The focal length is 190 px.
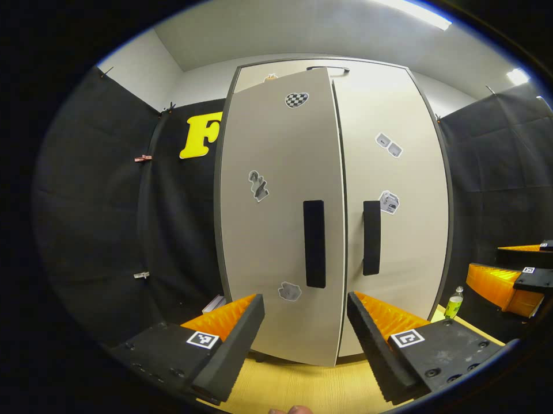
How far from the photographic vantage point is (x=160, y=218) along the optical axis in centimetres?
93.0

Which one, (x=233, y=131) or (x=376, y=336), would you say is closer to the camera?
(x=376, y=336)

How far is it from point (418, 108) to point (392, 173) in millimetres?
225

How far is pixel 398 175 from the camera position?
0.844 ft

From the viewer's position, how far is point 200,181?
97.8 centimetres

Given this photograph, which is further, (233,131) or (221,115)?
(221,115)

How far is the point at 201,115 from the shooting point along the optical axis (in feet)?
3.335

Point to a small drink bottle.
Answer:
(454, 302)

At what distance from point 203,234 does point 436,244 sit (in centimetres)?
100.5

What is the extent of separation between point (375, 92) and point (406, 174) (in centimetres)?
21.0

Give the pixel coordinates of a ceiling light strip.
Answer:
(415, 12)

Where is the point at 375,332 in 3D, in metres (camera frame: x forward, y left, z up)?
(0.071, -0.054, -0.085)

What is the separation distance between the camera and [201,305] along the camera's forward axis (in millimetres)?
917

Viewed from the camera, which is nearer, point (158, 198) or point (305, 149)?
point (305, 149)

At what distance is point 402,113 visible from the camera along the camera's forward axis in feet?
0.860

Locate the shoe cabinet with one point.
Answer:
(282,64)

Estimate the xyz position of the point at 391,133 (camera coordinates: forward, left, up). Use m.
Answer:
(0.261, -0.203, 0.157)

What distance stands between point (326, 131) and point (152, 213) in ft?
3.490

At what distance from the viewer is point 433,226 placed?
24.6 cm

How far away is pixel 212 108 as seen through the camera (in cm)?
102.3
